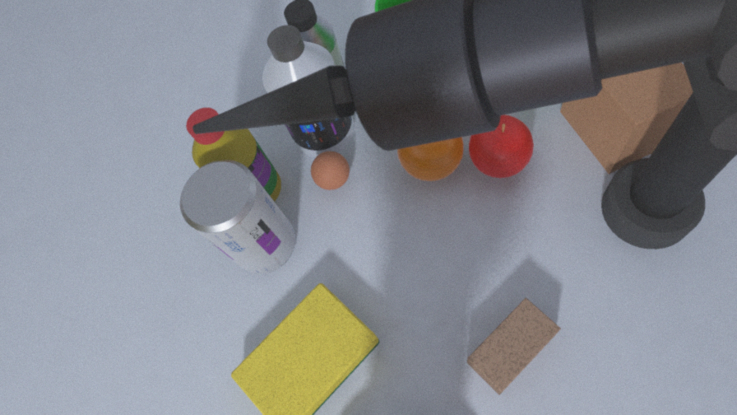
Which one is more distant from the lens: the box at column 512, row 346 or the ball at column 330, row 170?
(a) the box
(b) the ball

b

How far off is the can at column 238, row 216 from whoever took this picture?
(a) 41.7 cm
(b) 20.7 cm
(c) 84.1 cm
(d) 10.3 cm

a

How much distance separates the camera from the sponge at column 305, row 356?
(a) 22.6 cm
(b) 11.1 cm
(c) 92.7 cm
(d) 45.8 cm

d

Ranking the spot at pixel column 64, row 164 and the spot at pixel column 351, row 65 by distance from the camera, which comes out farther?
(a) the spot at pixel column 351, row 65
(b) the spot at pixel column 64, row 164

b

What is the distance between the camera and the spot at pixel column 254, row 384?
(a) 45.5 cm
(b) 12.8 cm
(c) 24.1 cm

a

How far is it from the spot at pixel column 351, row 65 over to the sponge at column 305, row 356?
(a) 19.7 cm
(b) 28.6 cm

b

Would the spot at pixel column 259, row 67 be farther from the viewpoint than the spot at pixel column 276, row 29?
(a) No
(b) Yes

b

